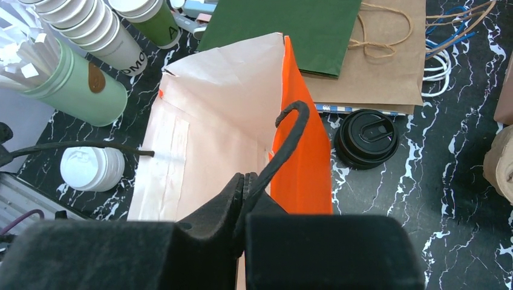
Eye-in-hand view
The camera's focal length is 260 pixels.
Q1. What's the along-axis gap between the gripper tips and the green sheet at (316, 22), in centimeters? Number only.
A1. 37.2

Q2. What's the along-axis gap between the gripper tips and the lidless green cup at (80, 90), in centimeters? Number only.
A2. 27.6

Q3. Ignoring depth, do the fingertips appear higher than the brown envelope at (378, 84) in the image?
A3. no

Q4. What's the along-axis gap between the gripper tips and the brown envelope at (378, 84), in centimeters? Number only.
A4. 25.1

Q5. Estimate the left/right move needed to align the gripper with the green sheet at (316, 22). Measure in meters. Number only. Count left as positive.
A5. -0.115

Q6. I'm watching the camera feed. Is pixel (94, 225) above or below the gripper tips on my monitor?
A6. below

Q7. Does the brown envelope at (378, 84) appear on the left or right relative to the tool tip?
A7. right

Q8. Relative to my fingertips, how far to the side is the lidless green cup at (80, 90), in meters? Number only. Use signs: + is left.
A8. 0.285

